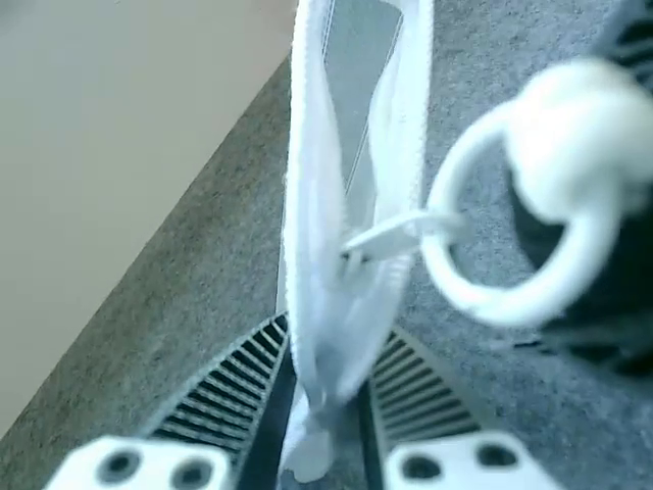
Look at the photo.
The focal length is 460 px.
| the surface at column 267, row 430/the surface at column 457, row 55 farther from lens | The surface at column 457, row 55. |
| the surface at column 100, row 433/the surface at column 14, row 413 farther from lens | The surface at column 14, row 413. |
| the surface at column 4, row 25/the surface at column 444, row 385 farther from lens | The surface at column 4, row 25. |
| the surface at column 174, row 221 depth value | 471 mm. |
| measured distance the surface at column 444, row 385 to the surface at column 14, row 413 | 466 mm. |
